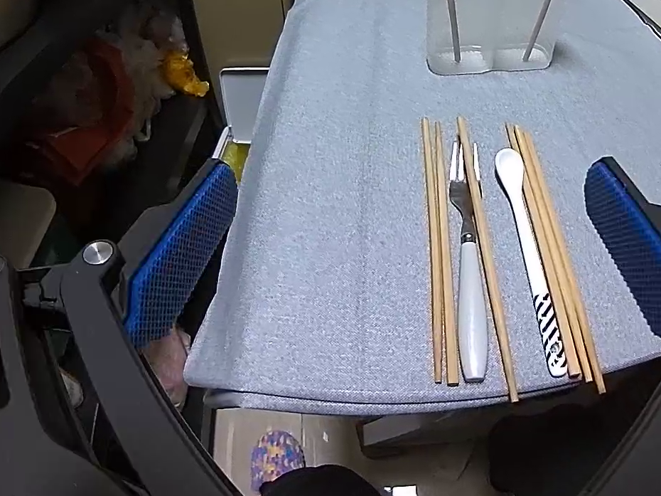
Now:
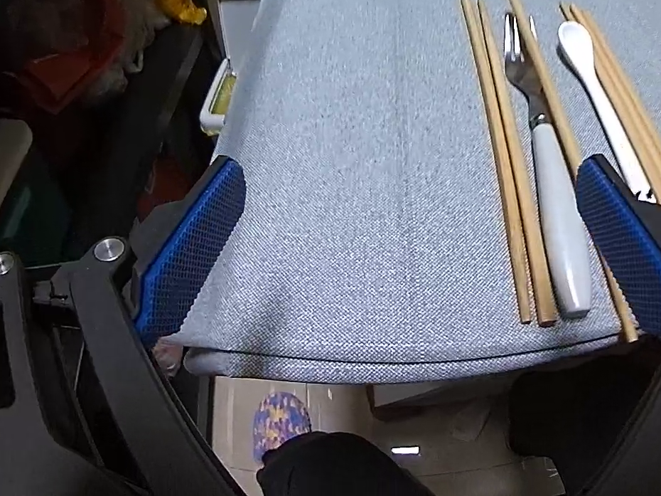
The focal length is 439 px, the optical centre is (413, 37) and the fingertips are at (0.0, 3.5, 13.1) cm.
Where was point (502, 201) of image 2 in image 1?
[432, 299]
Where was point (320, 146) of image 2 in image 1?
[304, 254]
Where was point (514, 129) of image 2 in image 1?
[447, 244]
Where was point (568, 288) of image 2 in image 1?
[469, 362]
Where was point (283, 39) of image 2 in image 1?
[276, 159]
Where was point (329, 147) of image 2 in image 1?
[310, 255]
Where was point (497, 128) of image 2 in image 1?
[435, 242]
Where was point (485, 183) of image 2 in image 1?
[421, 284]
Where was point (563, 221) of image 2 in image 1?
[473, 315]
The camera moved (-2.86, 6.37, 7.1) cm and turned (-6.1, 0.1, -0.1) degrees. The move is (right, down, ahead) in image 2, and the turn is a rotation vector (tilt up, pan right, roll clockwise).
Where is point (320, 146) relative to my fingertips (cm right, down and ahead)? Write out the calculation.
In image 1: (304, 254)
Lens distortion: too large to triangulate
Depth ≈ 20.6 cm
Right of the camera ≈ -4.5 cm
Down from the camera ≈ 5.3 cm
Offset = (right, down, depth) - fingertips = (-4.5, 5.3, 20.6) - (0.0, 3.5, 13.1) = (-4.5, 1.8, 7.5) cm
Would closing now pinch that exact spot? no
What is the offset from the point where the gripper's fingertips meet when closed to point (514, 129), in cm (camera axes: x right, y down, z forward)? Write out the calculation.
In image 1: (447, 244)
Lens distortion: large, but it mostly cancels out here
Without the rotation = (447, 244) rotated by (6.1, -0.1, 0.1) degrees = (444, 189)
Shift in x = 444 - 514 = -70 px
Pixels from centre = 444 - 413 = 31 px
Depth = (focal length * move right - pixels from centre * move ahead) / shift = (439 * (-2.86) - 31 * 7.1) / (-70) = (-1255.54 - 220.1) / (-70) = -1475.64 / (-70) = 21.1 cm
Right of the camera ≈ 5.0 cm
Down from the camera ≈ 4.6 cm
Offset = (right, down, depth) - fingertips = (5.0, 4.6, 21.1) - (0.0, 3.5, 13.1) = (5.0, 1.1, 8.0) cm
Would closing now pinch that exact spot? no
